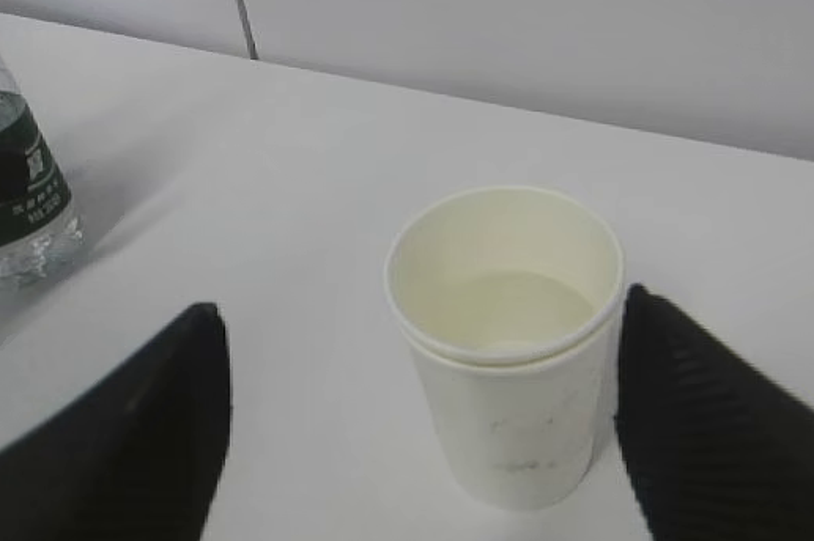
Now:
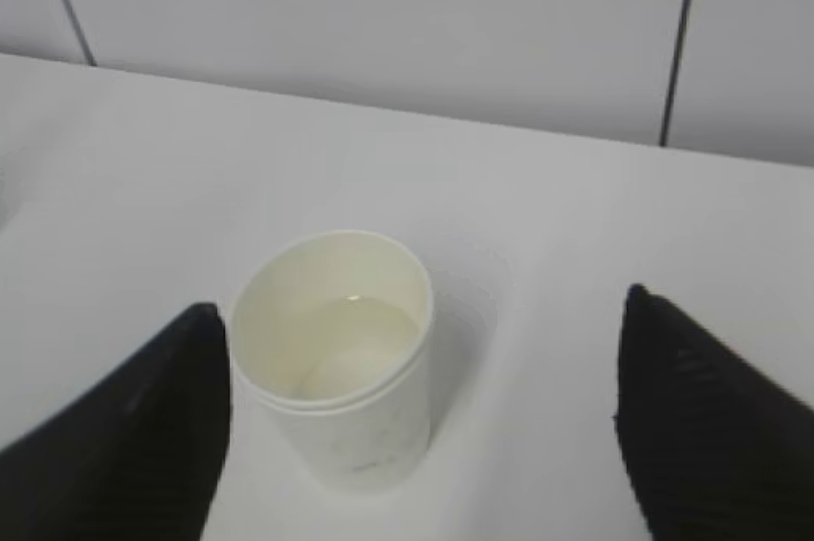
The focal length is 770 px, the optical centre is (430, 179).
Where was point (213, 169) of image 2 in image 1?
[361, 156]
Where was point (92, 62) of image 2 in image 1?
[254, 55]
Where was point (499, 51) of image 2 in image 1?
[682, 54]
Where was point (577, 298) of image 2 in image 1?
[767, 319]
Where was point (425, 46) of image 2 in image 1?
[598, 47]
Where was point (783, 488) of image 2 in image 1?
on the gripper
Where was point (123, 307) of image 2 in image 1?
[258, 274]
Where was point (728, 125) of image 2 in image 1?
out of view
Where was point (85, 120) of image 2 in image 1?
[243, 105]
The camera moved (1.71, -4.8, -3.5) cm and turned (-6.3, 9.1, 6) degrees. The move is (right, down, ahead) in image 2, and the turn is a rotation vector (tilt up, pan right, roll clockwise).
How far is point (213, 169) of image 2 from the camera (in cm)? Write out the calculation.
Same point in image 1: (361, 156)
Lens distortion: small
With the camera's turn undone = (361, 156) rotated by (6.3, -9.1, -6) degrees = (227, 83)
Parallax in y = 83 − 169 = -86 px
Pixels from centre = 83 − 179 = -96 px
Depth = (focal length × move down − pixels from centre × move ahead) / parallax = (770 × (-4.8) − (-96) × (-3.5)) / (-86) = (-3696 − 336) / (-86) = -4032 / (-86) = 46.9 cm
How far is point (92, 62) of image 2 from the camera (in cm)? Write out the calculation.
Same point in image 1: (254, 55)
Lens distortion: small
With the camera's turn undone = (254, 55) rotated by (6.3, -9.1, -6) degrees = (95, -15)
Parallax in y = -15 − 62 = -77 px
Pixels from centre = -15 − 179 = -194 px
Depth = (focal length × move down − pixels from centre × move ahead) / parallax = (770 × (-4.8) − (-194) × (-3.5)) / (-77) = (-3696 − 679) / (-77) = -4375 / (-77) = 56.8 cm
